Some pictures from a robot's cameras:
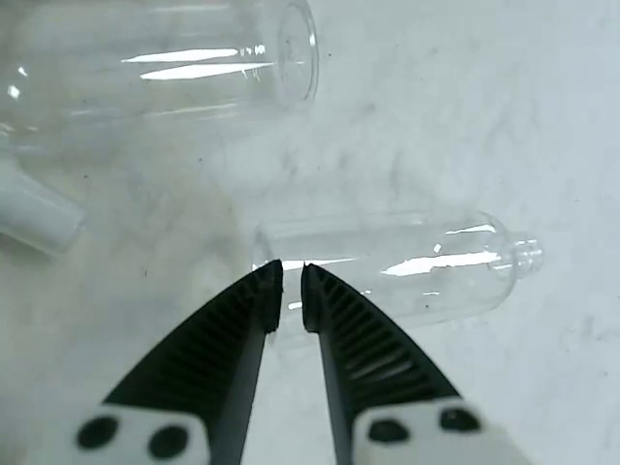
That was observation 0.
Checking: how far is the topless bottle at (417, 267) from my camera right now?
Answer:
about 21.3 cm
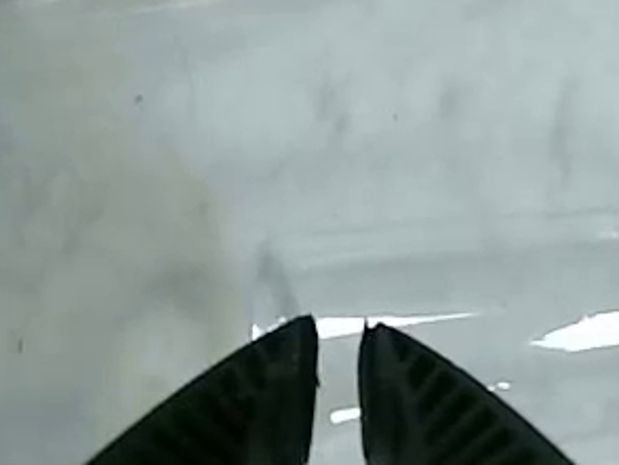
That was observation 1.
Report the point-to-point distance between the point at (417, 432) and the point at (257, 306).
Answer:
about 8.1 cm
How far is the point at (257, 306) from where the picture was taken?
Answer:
about 19.3 cm
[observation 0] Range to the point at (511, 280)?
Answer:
about 23.3 cm
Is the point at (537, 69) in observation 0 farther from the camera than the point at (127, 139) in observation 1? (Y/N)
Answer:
Y
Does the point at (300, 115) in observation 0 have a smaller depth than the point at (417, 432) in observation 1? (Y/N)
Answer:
N
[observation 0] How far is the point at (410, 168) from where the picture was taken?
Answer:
about 21.7 cm
